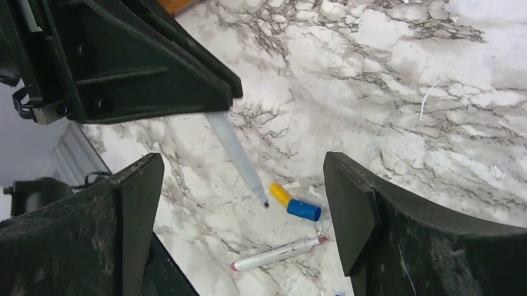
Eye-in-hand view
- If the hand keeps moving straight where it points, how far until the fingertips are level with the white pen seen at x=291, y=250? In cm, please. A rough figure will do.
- 3 centimeters
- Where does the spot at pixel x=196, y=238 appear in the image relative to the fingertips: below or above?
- below
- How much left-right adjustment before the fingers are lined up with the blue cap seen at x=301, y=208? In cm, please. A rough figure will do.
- right by 5 centimeters
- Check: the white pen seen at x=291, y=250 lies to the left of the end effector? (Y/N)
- N
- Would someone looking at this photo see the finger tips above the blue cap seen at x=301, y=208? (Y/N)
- Y
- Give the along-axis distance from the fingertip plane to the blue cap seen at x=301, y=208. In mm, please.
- 59 millimeters
